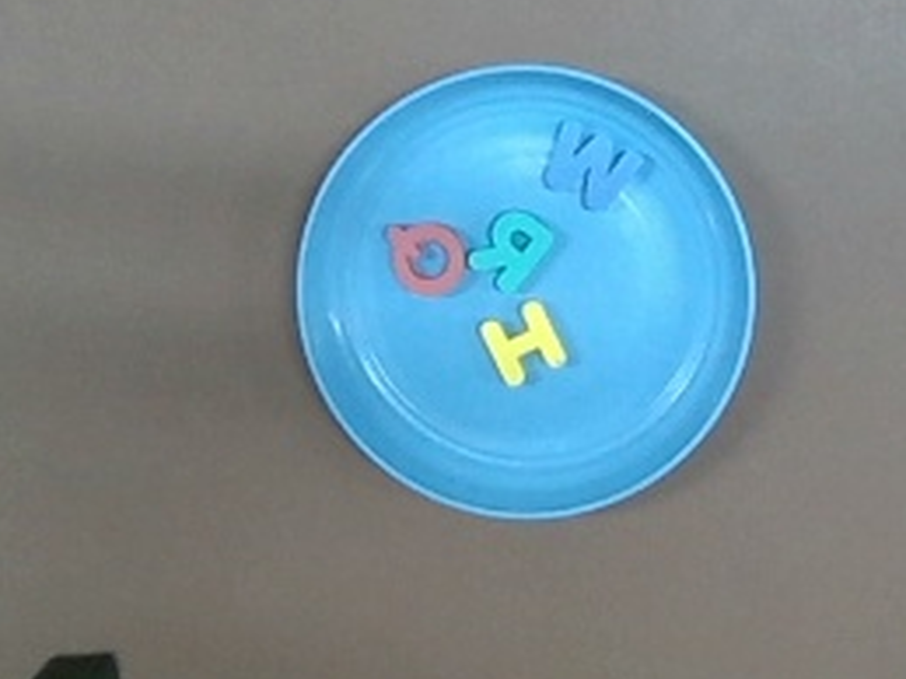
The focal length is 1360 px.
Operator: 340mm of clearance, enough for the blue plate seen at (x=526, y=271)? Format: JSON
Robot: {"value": true}
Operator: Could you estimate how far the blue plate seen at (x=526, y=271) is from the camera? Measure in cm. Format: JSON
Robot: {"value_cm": 59.9}
